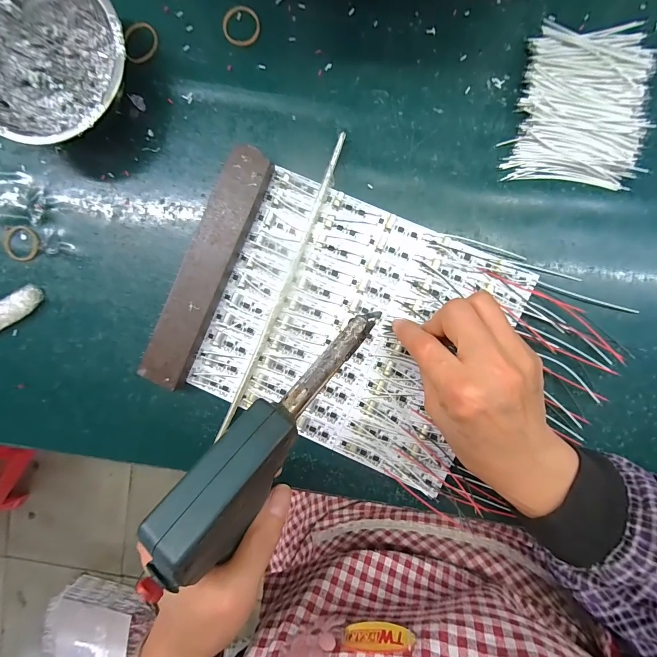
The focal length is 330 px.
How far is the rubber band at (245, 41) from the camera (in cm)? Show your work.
Opposite edges: (241, 5), (241, 47)
Physical span ≈ 3.4 cm
Span in the image = 47 - 5 = 42 px
Distance from the camera = focal length × physical span / span in the image = 330 × 3.4 / 42 = 26.7 cm
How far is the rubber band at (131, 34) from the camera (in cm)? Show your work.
Opposite edges: (141, 21), (141, 64)
Physical span ≈ 3.5 cm
Span in the image = 64 - 21 = 43 px
Distance from the camera = focal length × physical span / span in the image = 330 × 3.5 / 43 = 26.9 cm
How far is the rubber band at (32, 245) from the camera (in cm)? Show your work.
Opposite edges: (2, 243), (40, 243)
Physical span ≈ 3.3 cm
Span in the image = 40 - 2 = 38 px
Distance from the camera = focal length × physical span / span in the image = 330 × 3.3 / 38 = 28.7 cm
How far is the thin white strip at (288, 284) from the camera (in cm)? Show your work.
Opposite edges: (345, 136), (224, 432)
Physical span ≈ 26.1 cm
Span in the image = √((345 - 224)² + (432 - 136)²) = 320 px
Distance from the camera = focal length × physical span / span in the image = 330 × 26.1 / 320 = 26.9 cm
